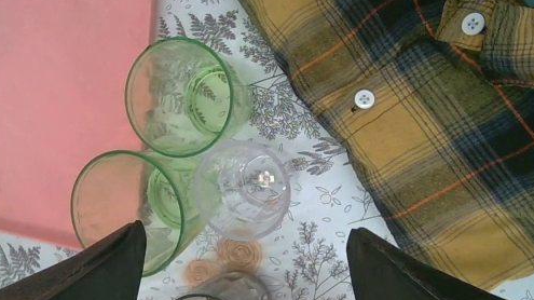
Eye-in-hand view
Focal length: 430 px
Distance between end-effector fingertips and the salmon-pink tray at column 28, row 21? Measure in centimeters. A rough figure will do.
34 cm.
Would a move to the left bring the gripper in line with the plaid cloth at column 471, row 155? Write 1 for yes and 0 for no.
0
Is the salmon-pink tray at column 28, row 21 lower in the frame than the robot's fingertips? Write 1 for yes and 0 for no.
0.
